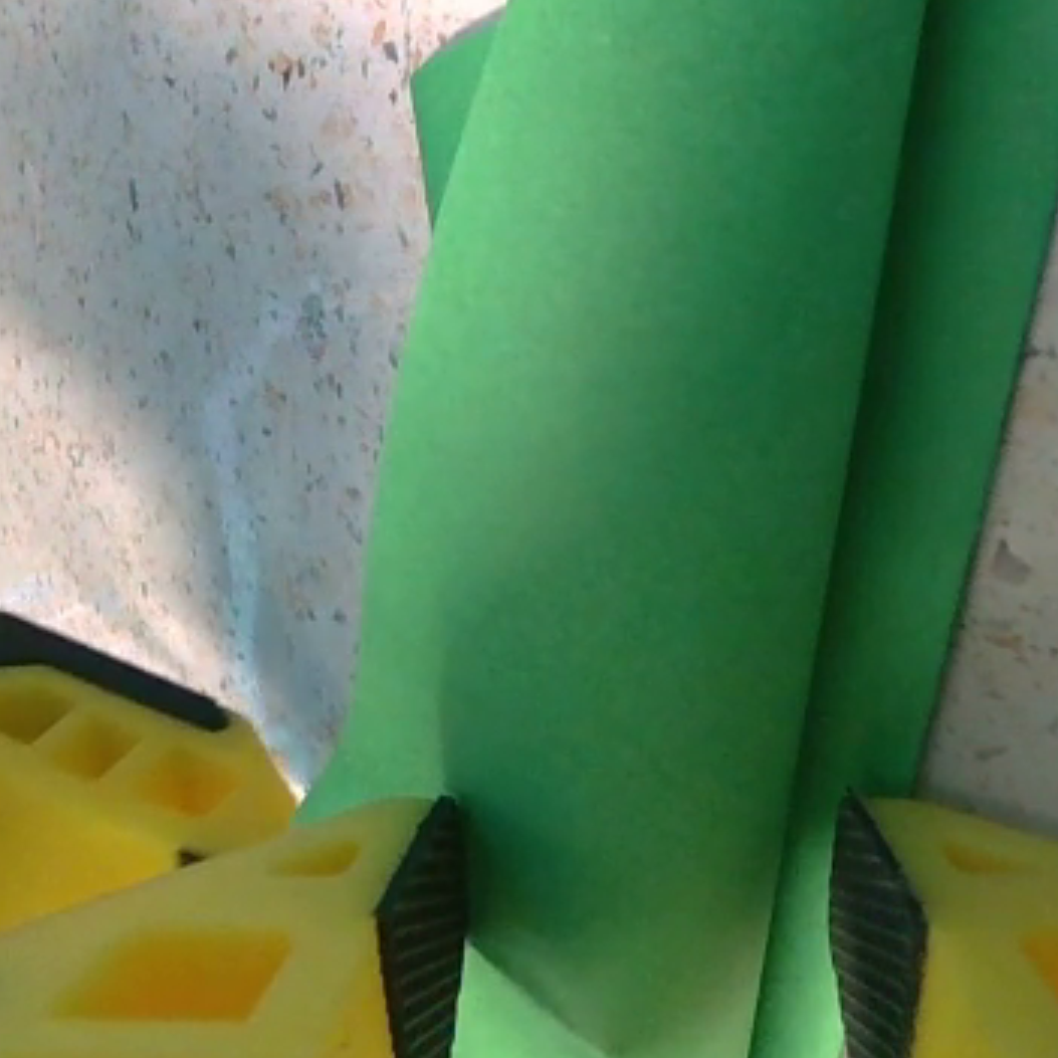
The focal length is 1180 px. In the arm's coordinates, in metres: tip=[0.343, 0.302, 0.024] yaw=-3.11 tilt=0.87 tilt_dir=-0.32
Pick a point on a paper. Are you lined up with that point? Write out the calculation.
Paper: pixel (688, 438)
Going straight down, the gripper lands at: (648, 857)
Offset right in the image ≈ 0.010 m
Offset up in the image ≈ 0.036 m
Image right, in the arm's axes = (cos(yaw), sin(yaw)) = (cos(-3.11), sin(-3.11)) = (-1.000, -0.032)
Image up, in the arm's axes = (-sin(yaw), cos(yaw)) = (0.032, -1.000)
Move = offset right · image right + offset up · image up = 0.010 · (-1.000, -0.032) + 0.036 · (0.032, -1.000) = (-0.009, -0.036) m
Goal = tip + move = (0.343, 0.302) + (-0.009, -0.036) = (0.334, 0.266) m
Length of the move = √((-0.009)² + (-0.036)²) = 0.037 m
Lined up (within 0.02 m)? 0.037 ≥ 0.02, so no
